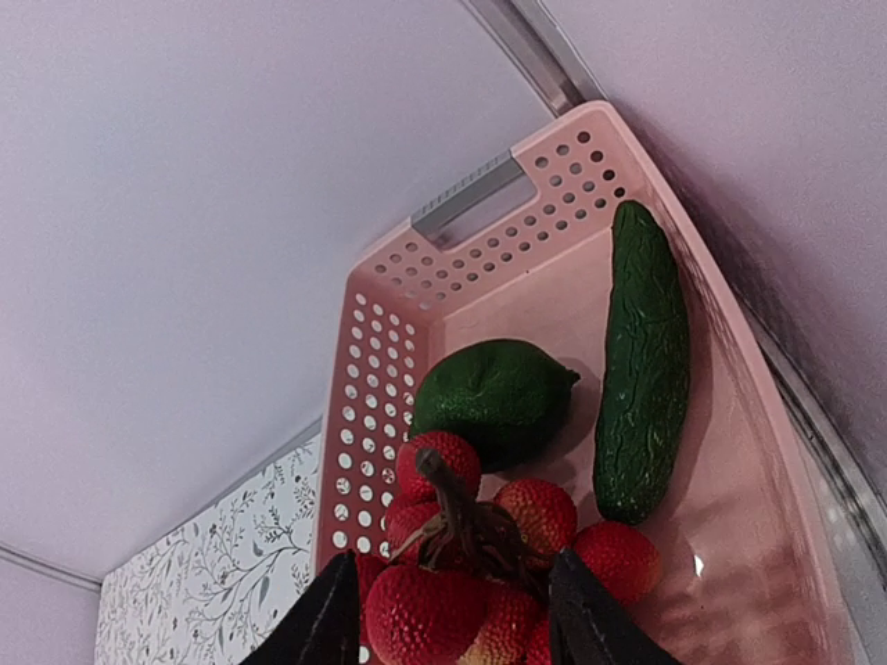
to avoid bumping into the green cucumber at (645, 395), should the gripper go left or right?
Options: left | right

left

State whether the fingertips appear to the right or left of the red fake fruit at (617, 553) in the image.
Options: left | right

left

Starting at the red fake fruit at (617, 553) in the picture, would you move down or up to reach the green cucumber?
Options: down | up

up

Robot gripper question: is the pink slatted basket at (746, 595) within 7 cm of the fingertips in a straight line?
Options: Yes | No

No

